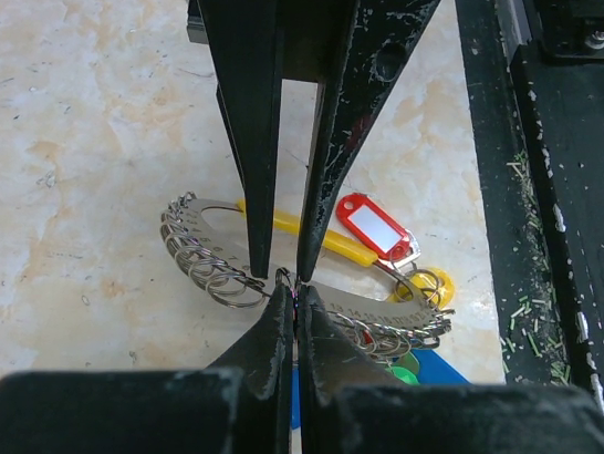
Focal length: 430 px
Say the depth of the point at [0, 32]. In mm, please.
328
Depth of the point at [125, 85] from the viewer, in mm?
302
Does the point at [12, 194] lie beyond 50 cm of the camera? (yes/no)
No.
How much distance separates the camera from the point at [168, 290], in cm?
23.1
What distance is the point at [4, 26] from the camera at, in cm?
33.2
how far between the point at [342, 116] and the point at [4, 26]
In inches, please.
13.5
